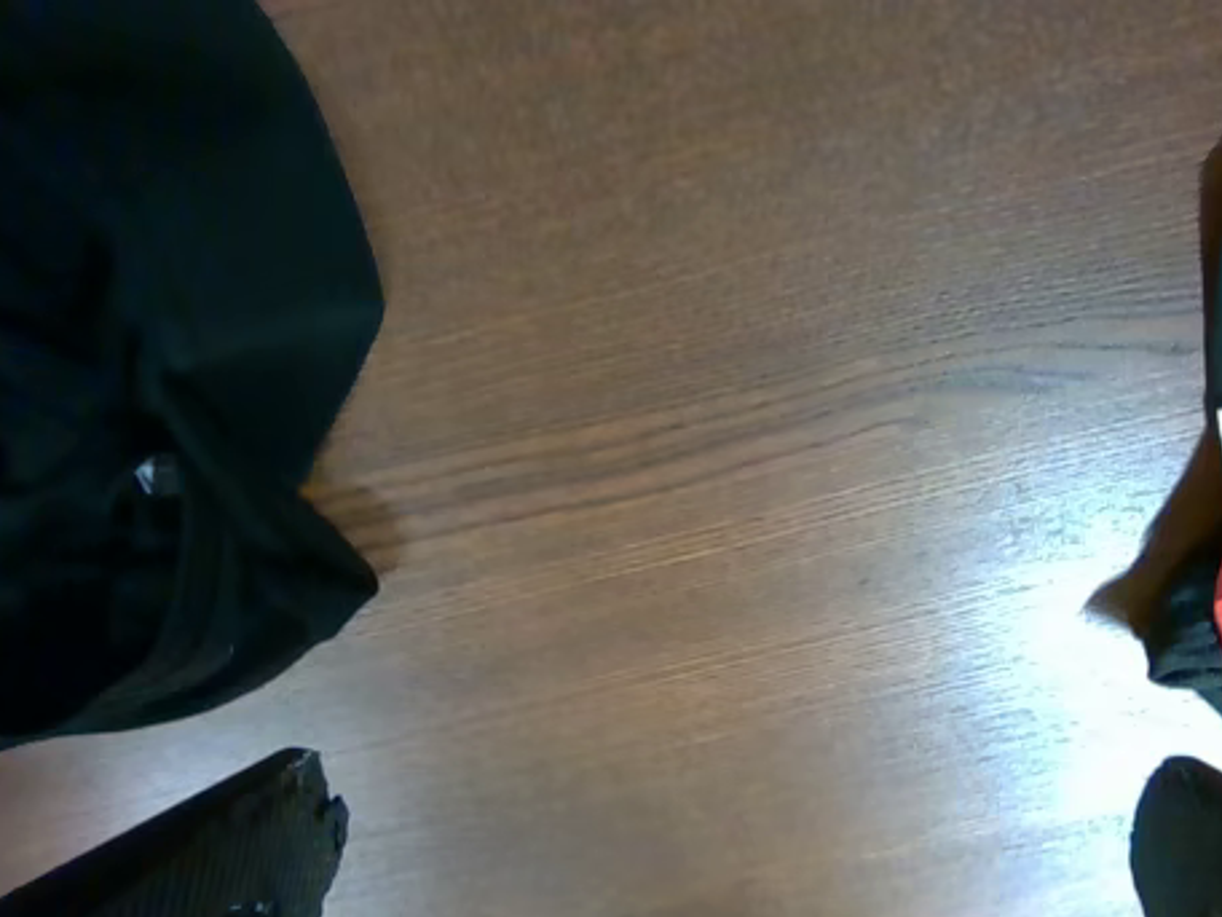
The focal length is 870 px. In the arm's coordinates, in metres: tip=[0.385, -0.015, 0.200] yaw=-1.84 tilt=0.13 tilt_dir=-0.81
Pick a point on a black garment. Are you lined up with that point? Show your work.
Black garment: pixel (132, 280)
Spot straight below the gripper: (695, 392)
Error right in the picture ≈ -0.171 m
Error up in the picture ≈ 0.039 m
Picture right, in the arm's axes = (cos(yaw), sin(yaw)) = (cos(-1.84), sin(-1.84)) = (-0.266, -0.964)
Picture up, in the arm's axes = (-sin(yaw), cos(yaw)) = (0.964, -0.266)
Move = error right × picture right + error up × picture up = -0.171 × (-0.266, -0.964) + 0.039 × (0.964, -0.266) = (0.083, 0.154) m
Target = tip + move = (0.385, -0.015) + (0.083, 0.154) = (0.468, 0.139) m
Distance to move = √(0.083² + 0.154²) = 0.175 m
Lined up (within 0.02 m)? 0.175 ≥ 0.02, so no
